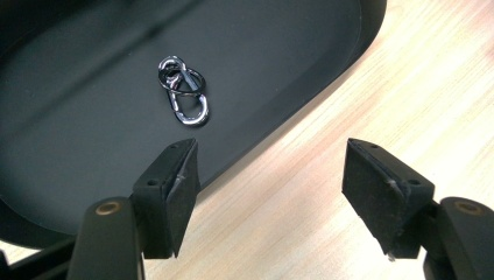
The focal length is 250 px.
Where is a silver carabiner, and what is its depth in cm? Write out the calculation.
Pixel: (175, 72)
Edges: (170, 56), (202, 123)
Size in the image = sqrt((202 - 170)^2 + (123 - 56)^2) = 74 px
Physical size ≈ 5.3 cm
Depth = focal length * physical size / size in the image = 250 * 5.3 / 74 = 17.9 cm
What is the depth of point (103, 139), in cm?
16.2
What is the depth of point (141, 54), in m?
0.17
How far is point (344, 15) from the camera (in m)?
0.20
